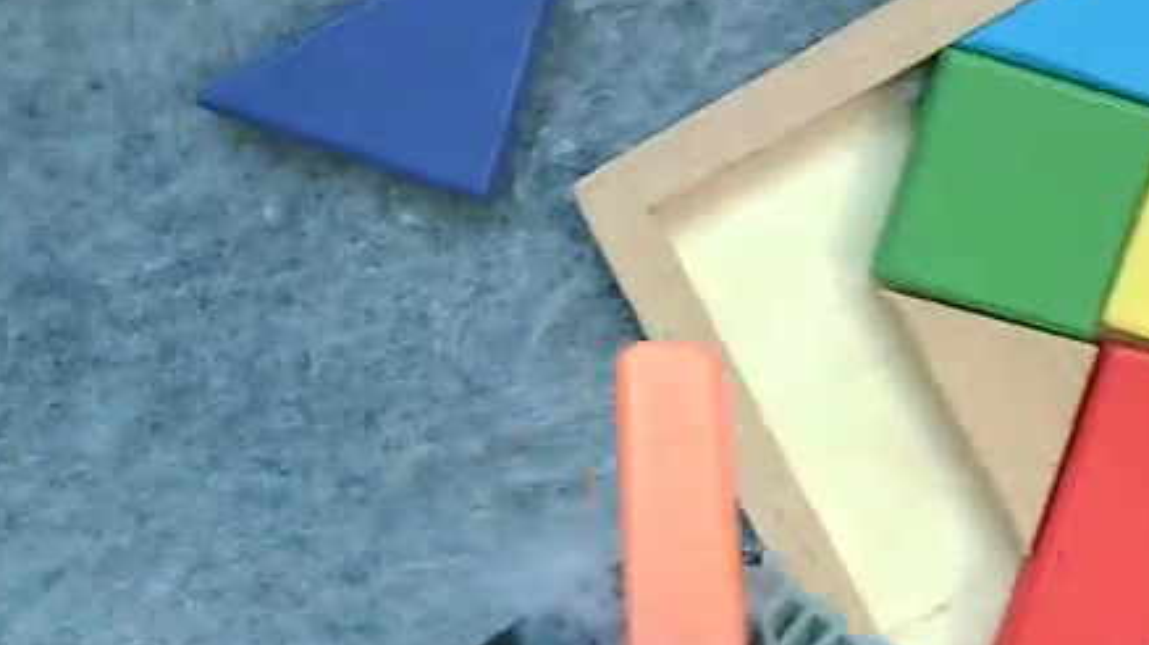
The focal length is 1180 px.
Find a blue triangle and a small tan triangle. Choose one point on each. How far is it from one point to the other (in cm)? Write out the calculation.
Blue triangle: pixel (1121, 30), depth ≈ 17.1 cm
Small tan triangle: pixel (1011, 378), depth ≈ 18.2 cm
Offset in the image plane ≈ 5.2 cm
Depth offset = 18.2 - 17.1 = 1.1 cm
Total distance = √(offset in the image plane² + depth offset²) = √(5.2² + 1.1²) = 5.3 cm
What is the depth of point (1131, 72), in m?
0.172
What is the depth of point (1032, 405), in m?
0.182
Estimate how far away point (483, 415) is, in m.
0.193
